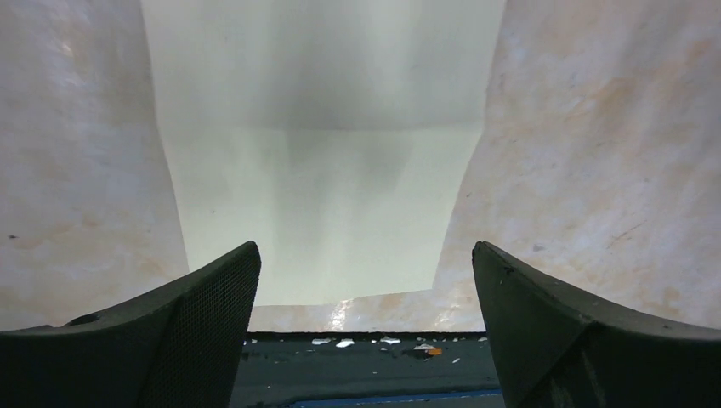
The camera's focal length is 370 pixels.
Relative to the camera, the sheet near (363, 248) sits at a depth of 0.205 m.
From the lens, pixel (211, 348) is about 0.102 m away.
The range from the camera to pixel (662, 33) is 0.180 m.
Measured from the camera, pixel (532, 80) is 0.176 m away.
Measured in 3D, the distance from the sheet near (363, 248) to pixel (295, 145) is 0.071 m.
Along the camera's viewing axis, pixel (262, 139) is 0.161 m out.
Comparing how far pixel (295, 145) and pixel (265, 303) are from the camera, the nearer is pixel (295, 145).
The estimated distance from pixel (262, 139) to pixel (211, 348) is 0.091 m.
